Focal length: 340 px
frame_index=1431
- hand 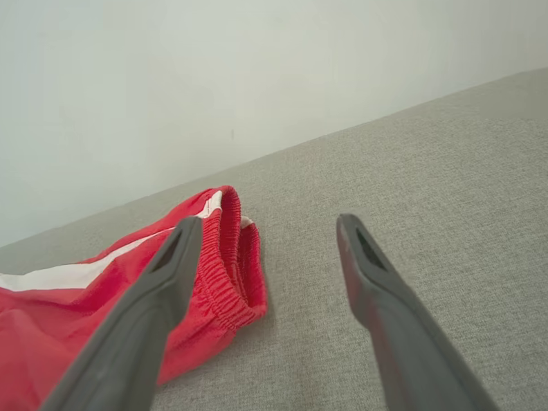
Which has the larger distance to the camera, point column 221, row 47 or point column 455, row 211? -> Point column 221, row 47
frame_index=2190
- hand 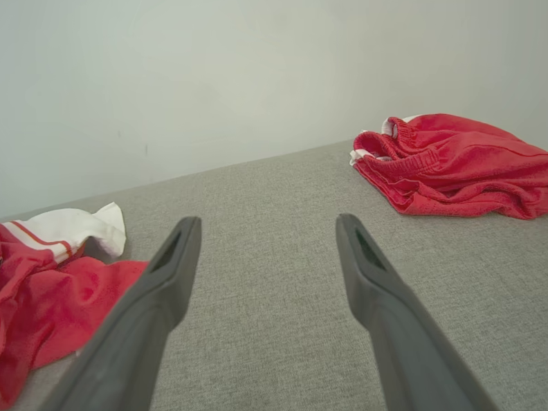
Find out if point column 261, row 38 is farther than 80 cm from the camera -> Nope
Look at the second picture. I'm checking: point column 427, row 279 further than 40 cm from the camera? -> Nope
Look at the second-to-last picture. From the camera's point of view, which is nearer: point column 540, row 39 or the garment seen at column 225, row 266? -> The garment seen at column 225, row 266
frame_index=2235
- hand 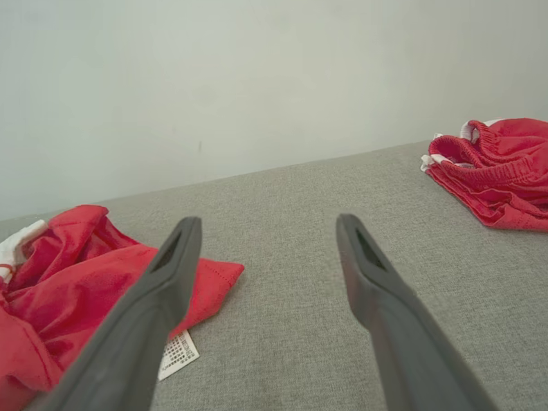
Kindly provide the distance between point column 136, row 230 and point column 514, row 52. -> 60.8 cm
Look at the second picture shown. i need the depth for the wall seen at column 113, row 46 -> 51.9 cm
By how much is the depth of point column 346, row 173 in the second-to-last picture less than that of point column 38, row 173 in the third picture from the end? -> 31.4 cm
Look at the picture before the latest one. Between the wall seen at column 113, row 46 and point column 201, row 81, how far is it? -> 13.5 cm
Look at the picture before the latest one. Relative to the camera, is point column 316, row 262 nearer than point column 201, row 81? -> Yep
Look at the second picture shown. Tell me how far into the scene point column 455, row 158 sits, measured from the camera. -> 27.2 cm
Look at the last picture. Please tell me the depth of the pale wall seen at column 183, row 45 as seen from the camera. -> 52.7 cm
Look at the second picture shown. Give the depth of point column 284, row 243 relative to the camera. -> 27.6 cm
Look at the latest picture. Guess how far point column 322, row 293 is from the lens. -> 23.0 cm
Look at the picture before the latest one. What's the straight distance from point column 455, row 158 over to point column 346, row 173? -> 11.8 cm
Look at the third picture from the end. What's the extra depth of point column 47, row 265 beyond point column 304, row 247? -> 13.3 cm
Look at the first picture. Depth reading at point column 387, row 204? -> 26.7 cm
